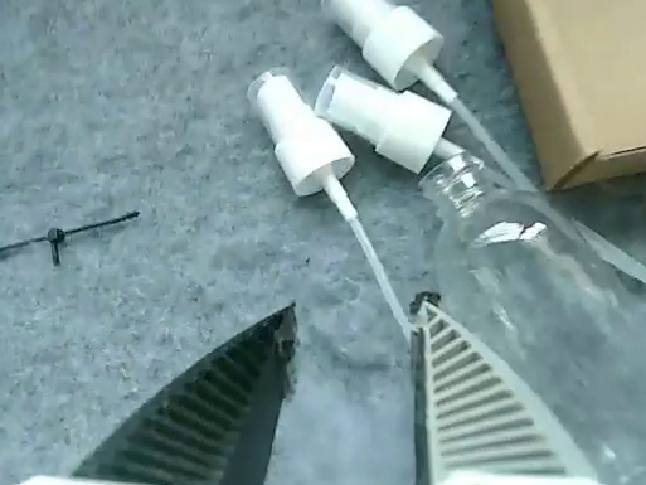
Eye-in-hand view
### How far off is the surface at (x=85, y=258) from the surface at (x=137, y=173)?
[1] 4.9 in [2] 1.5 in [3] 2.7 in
2

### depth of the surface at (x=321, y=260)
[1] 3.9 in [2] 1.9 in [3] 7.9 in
3

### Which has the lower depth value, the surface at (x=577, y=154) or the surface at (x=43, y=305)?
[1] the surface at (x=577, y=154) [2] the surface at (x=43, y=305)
1

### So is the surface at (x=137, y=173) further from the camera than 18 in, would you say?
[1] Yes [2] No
2

